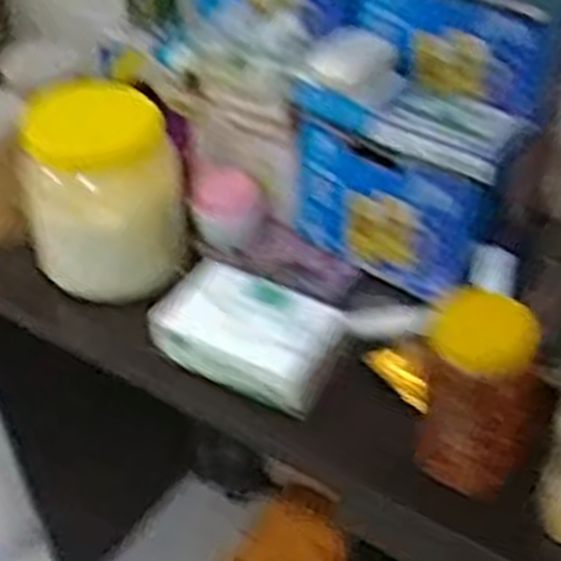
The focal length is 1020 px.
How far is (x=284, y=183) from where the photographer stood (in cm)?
100.0

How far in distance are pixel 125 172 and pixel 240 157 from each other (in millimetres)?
139

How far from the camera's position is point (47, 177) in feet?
3.005

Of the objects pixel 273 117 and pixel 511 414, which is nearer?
pixel 511 414

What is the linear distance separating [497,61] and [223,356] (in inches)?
13.76

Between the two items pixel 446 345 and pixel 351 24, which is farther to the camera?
pixel 351 24

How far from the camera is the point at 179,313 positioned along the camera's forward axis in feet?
2.886

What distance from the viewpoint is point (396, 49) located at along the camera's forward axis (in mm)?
933

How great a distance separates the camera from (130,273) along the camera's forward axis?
94.9 cm

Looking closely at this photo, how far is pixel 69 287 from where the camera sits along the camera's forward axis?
3.229 feet

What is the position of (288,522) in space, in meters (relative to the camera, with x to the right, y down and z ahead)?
(0.011, 0.312, 1.305)

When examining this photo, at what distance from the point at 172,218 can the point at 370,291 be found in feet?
0.673

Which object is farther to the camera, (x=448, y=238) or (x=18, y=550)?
(x=18, y=550)

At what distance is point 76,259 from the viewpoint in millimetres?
961

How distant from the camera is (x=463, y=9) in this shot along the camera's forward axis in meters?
0.875

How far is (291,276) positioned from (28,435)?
56.5 centimetres

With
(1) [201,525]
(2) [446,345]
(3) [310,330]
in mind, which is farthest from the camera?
(1) [201,525]

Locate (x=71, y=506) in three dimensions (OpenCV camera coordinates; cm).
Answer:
(-29.2, 31.5, 142.7)

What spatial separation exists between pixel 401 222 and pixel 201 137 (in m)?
0.228

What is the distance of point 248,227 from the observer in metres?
0.991

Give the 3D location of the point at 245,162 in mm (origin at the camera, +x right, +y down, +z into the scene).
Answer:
(-34, -115, 1011)

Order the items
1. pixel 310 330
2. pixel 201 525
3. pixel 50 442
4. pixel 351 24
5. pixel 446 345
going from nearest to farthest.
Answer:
pixel 446 345, pixel 310 330, pixel 351 24, pixel 50 442, pixel 201 525

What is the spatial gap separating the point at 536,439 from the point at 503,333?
13.0cm
